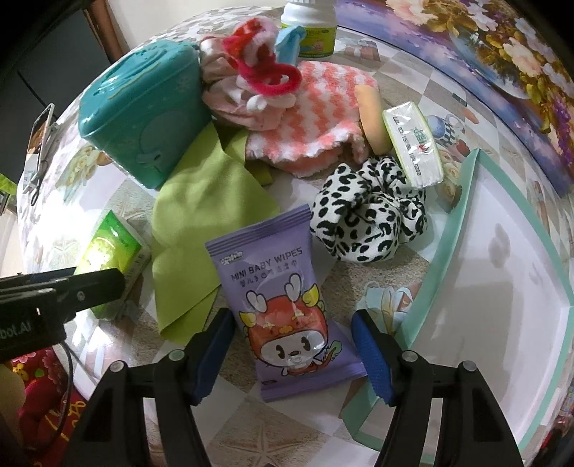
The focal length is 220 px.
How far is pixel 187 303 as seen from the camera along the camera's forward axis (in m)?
0.122

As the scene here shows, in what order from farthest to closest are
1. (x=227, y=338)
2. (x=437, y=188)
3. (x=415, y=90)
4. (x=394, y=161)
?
(x=415, y=90) → (x=437, y=188) → (x=394, y=161) → (x=227, y=338)

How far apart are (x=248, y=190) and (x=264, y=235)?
3.1cm

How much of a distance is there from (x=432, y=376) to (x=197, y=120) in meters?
0.181

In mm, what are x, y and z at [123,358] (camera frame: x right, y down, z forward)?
(-122, 76, 112)

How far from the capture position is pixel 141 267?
0.126 metres

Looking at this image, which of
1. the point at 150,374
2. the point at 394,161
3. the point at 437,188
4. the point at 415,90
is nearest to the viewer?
the point at 150,374

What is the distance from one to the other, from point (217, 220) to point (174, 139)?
0.208ft

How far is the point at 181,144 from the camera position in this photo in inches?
4.85

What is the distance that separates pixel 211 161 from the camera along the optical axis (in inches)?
4.51

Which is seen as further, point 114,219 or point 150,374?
point 114,219

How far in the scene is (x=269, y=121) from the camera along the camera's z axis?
117 millimetres

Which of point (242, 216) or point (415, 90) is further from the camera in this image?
point (415, 90)

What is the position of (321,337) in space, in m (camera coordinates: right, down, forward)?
(0.015, 0.041, 0.102)

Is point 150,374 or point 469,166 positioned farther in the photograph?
point 469,166

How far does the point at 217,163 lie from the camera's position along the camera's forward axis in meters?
0.113

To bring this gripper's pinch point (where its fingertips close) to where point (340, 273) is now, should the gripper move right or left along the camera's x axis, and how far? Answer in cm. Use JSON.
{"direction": "right", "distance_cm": 2.9}

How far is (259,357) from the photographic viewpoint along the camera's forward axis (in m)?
0.106

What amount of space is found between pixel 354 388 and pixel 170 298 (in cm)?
12.6

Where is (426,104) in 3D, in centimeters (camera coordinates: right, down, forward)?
(15.5, -17.0, 17.3)

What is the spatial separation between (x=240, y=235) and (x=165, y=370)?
7.4 cm

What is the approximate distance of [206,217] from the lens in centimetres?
13.2

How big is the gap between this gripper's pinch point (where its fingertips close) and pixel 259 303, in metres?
0.030

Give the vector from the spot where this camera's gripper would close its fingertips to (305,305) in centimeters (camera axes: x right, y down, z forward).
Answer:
(0.6, -1.1, -2.4)

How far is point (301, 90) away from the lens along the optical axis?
134mm

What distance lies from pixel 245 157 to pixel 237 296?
0.079 meters

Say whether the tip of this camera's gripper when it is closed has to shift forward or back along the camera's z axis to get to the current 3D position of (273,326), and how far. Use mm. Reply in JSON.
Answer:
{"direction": "back", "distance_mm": 24}
